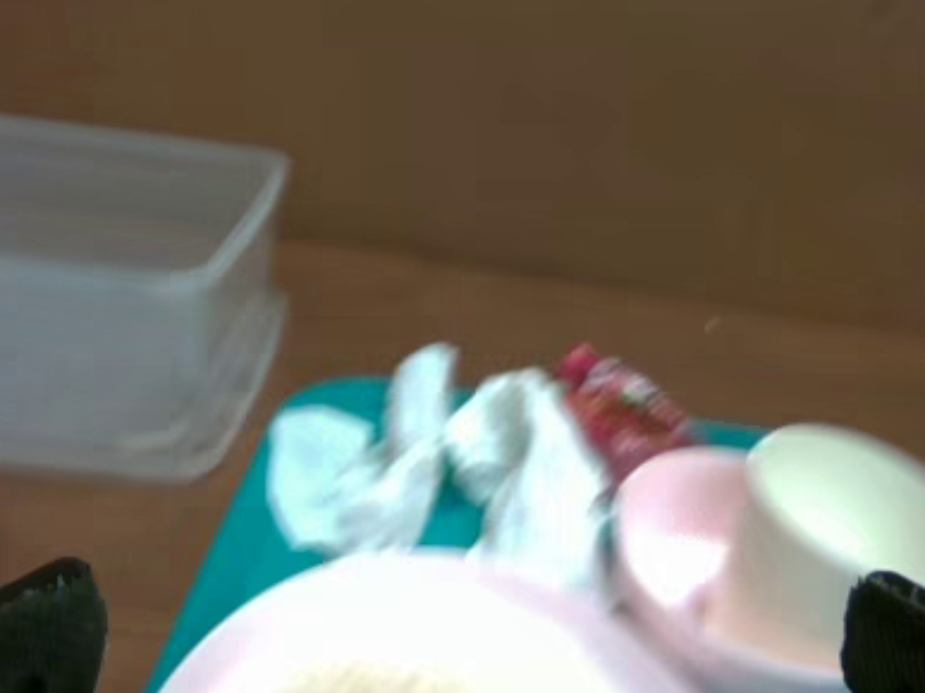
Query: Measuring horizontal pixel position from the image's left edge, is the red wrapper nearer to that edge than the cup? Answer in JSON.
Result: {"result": "yes"}
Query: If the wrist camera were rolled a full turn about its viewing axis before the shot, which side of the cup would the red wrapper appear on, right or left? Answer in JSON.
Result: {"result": "left"}
